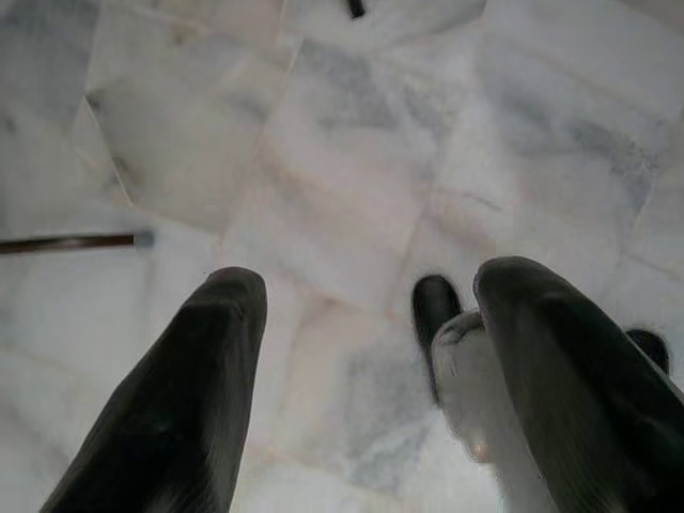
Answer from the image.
> what depth is the surface at (530, 75) at
[centimeters]
62.1
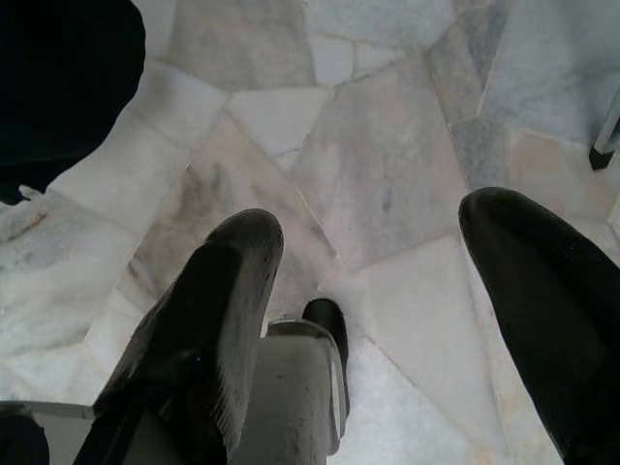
> what depth is the surface at (174, 255) at
[centimeters]
68.7
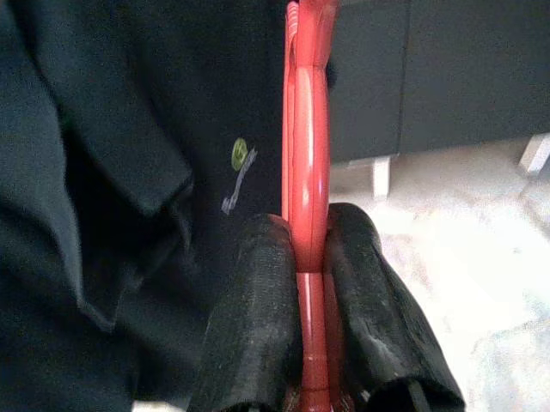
> what depth is the surface at (340, 385) at
[centimeters]
6.3
